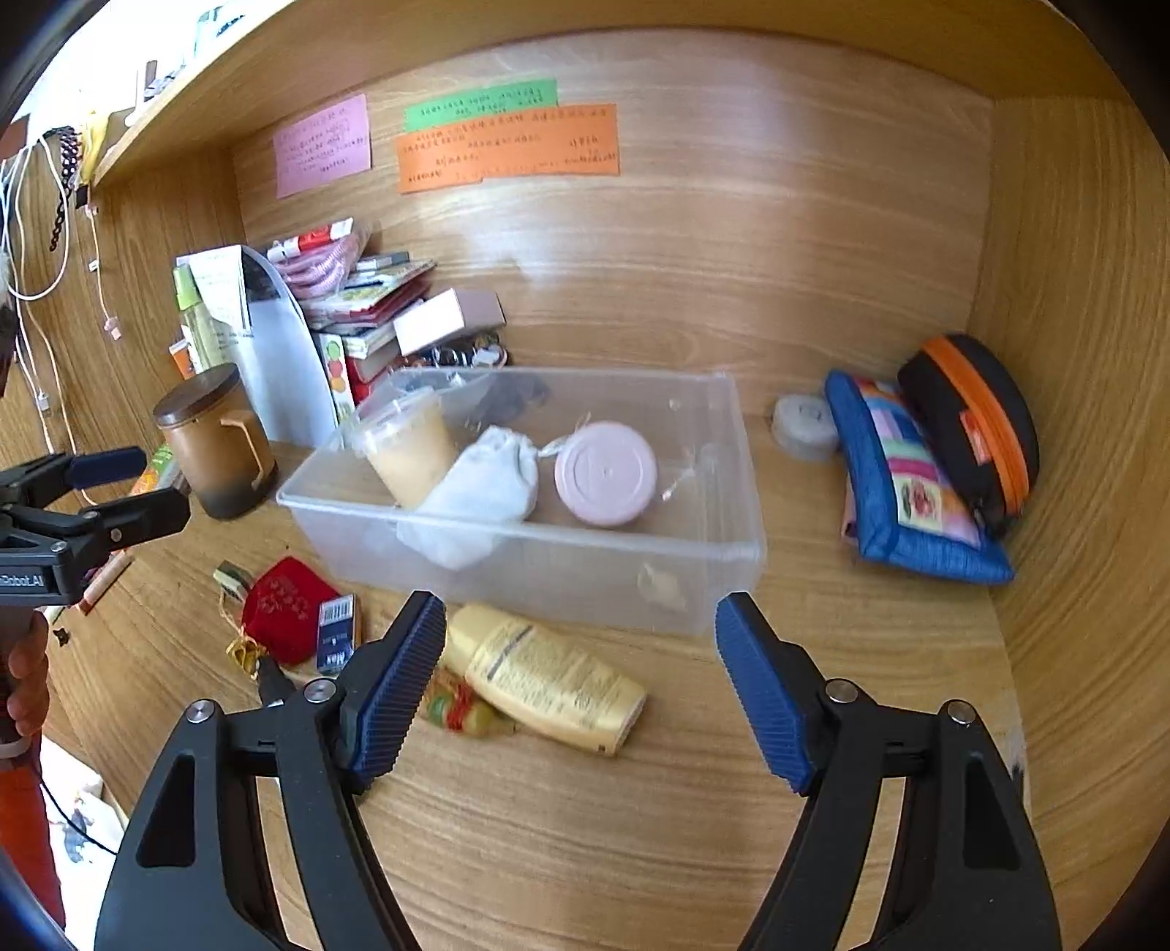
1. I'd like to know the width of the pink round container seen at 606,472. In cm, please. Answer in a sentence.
The real-world width of the pink round container seen at 606,472 is close to 6.1 centimetres.
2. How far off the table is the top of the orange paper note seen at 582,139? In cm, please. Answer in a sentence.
The top of the orange paper note seen at 582,139 is 26.2 centimetres above the table.
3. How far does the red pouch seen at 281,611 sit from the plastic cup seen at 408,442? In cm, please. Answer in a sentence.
The direct distance between the plastic cup seen at 408,442 and the red pouch seen at 281,611 works out to 13.2 centimetres.
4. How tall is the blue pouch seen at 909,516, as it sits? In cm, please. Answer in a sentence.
The blue pouch seen at 909,516 rises 7.1 centimetres from the table.
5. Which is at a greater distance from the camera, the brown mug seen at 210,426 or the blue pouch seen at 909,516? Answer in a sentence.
Seen from the camera, of the brown mug seen at 210,426 and the blue pouch seen at 909,516 the further one is the brown mug.
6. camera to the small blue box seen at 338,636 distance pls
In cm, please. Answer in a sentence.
The small blue box seen at 338,636 has a depth from the camera of 21.5 centimetres.
